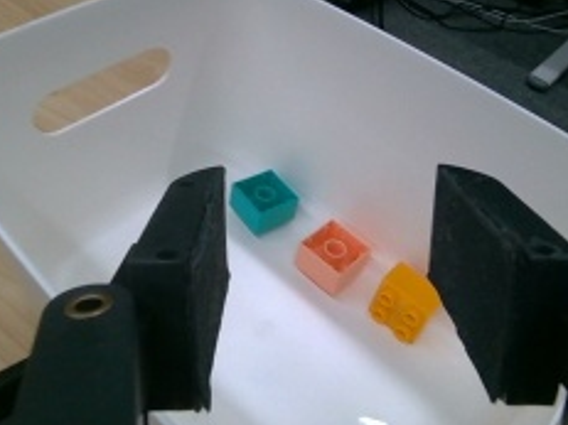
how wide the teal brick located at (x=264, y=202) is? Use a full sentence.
A grasp on the teal brick located at (x=264, y=202) requires a jaw opening of about 3.4 centimetres.
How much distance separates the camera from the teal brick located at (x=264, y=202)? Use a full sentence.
The teal brick located at (x=264, y=202) has a depth from the camera of 33.0 centimetres.
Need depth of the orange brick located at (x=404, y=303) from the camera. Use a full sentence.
From the lens, the orange brick located at (x=404, y=303) is about 28.4 centimetres away.
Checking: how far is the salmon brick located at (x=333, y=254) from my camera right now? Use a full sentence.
From the viewpoint of this photo, the salmon brick located at (x=333, y=254) is 31.4 centimetres away.
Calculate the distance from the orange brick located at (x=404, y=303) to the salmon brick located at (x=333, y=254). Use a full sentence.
The segment joining the orange brick located at (x=404, y=303) and the salmon brick located at (x=333, y=254) has a length of 5.1 centimetres.
